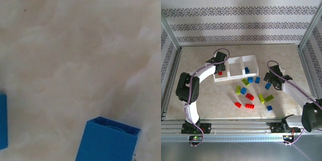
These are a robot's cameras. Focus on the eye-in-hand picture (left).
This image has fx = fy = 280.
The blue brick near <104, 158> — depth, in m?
0.16 metres
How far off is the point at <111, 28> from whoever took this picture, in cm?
20 centimetres
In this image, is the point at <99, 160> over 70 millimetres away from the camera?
yes
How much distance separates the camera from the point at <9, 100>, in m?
0.22 metres
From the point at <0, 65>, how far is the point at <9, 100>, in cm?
3 centimetres
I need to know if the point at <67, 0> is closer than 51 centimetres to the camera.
yes
